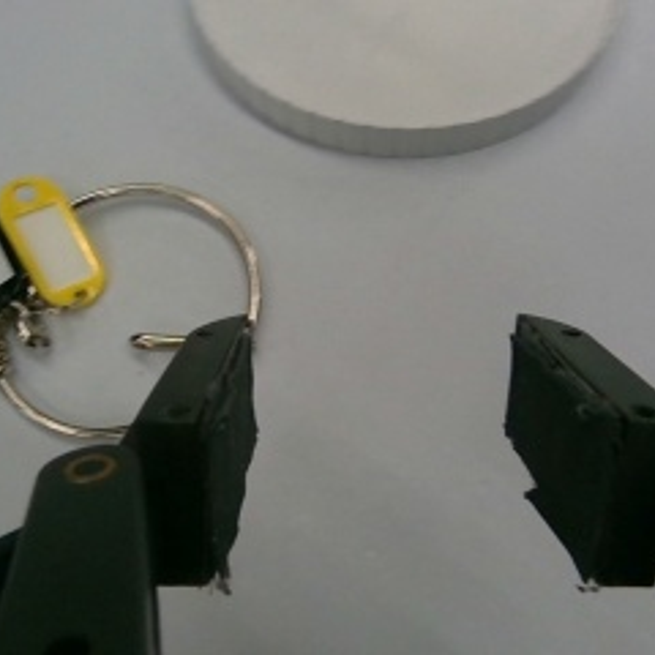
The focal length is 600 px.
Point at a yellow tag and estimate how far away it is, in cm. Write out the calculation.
Location: (36, 219)
Edges: (22, 258), (81, 224)
Size in the image = √((81 - 22)² + (258 - 224)²) = 68 px
Physical size ≈ 2.1 cm
Depth = focal length · physical size / size in the image = 600 · 2.1 / 68 = 18.5 cm
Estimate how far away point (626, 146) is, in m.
0.216
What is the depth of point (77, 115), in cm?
22.5
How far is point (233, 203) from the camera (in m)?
0.211
